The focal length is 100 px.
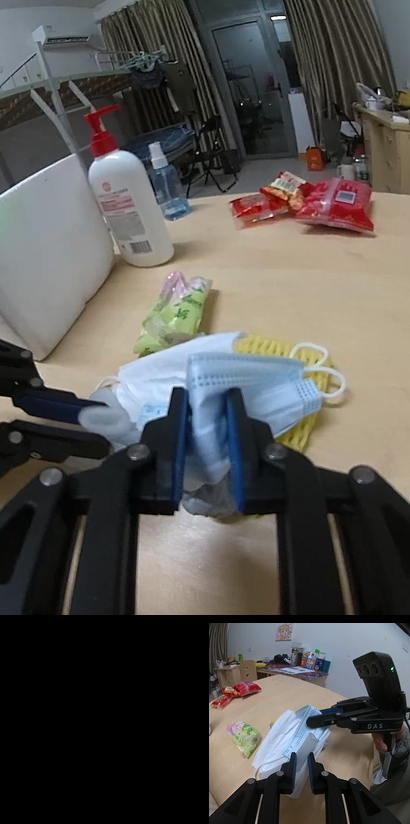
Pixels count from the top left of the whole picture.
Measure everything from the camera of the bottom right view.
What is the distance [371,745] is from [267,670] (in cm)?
81.1

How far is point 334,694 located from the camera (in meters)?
0.449

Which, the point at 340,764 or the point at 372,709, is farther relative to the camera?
the point at 340,764

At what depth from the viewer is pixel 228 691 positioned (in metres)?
0.229

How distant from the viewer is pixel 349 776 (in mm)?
152

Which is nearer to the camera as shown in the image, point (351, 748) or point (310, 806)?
point (310, 806)

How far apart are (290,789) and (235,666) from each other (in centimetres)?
165.0

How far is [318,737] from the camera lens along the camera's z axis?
14.8 cm

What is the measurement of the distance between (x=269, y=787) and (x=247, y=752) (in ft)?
0.357

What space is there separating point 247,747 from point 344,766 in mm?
187

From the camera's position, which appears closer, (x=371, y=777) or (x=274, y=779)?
(x=274, y=779)

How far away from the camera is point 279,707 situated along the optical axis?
266 mm

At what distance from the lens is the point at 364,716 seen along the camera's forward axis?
4.13 inches

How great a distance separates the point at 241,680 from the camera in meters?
0.820

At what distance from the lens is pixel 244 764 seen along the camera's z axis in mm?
124

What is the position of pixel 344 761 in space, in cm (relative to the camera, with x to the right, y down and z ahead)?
(7.3, 7.7, 17.6)

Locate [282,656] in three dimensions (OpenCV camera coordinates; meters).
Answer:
(-0.303, -0.828, 0.927)

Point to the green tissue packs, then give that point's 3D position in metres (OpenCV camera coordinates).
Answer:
[245, 737], at (-0.110, 0.023, 0.137)
